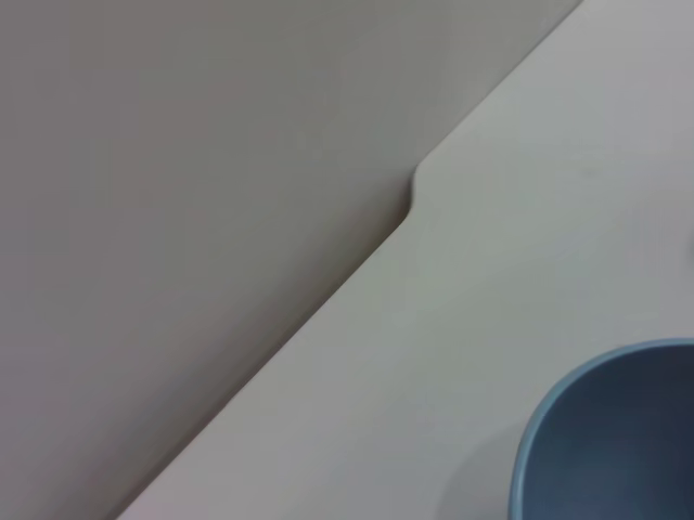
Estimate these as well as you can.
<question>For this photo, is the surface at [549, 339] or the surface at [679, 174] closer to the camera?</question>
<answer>surface at [549, 339]</answer>
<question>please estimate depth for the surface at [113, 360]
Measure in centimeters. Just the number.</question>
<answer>29.6</answer>
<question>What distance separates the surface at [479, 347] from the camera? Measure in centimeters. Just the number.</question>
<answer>32.8</answer>
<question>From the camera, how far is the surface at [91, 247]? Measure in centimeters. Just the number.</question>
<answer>26.5</answer>
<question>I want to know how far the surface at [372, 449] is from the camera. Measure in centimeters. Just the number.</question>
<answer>29.8</answer>
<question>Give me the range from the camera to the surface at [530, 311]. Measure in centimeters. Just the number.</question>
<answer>33.8</answer>
